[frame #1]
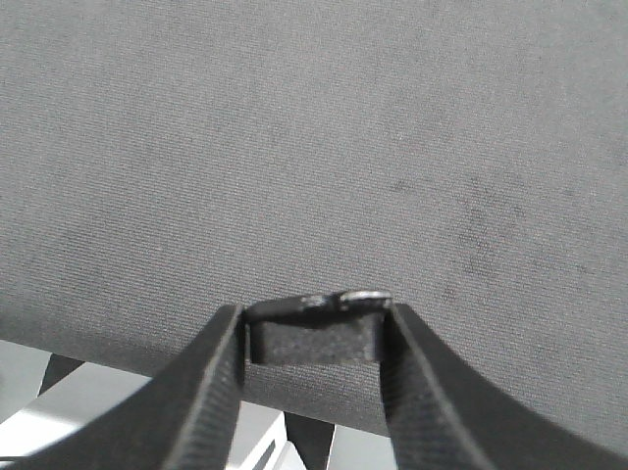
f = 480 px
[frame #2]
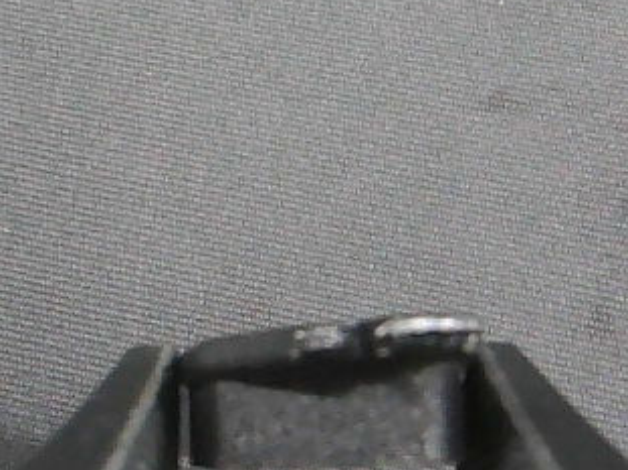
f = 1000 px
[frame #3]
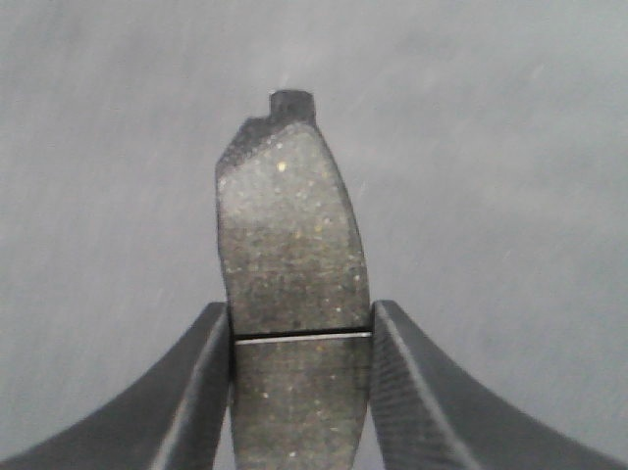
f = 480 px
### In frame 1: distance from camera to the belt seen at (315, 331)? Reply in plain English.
From where the picture was taken, the belt seen at (315, 331) is about 10.0 centimetres away.

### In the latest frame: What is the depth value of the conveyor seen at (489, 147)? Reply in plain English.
Along the camera's viewing axis, the conveyor seen at (489, 147) is 46.7 centimetres out.

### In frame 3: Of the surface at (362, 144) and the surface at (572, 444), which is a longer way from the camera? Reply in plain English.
Depth comparison of the surface at (362, 144) and the surface at (572, 444): the farther is the surface at (362, 144).

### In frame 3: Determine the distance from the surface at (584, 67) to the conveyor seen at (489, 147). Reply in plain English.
Taking depth into account, the surface at (584, 67) and the conveyor seen at (489, 147) are 14.8 centimetres apart.

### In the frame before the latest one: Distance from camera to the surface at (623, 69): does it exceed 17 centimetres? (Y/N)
Y

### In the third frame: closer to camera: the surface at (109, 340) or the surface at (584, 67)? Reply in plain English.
Of the surface at (109, 340) and the surface at (584, 67), the shallower in depth is the surface at (109, 340).

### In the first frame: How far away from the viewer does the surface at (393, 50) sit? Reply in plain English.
Looking through the camera, the surface at (393, 50) is about 29.1 centimetres away.

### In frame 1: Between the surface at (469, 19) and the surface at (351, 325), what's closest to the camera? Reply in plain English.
Of the surface at (469, 19) and the surface at (351, 325), the lower depth value goes to the surface at (351, 325).

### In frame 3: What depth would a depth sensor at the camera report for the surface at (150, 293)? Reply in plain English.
The surface at (150, 293) appears at a camera distance of 34.9 centimetres.

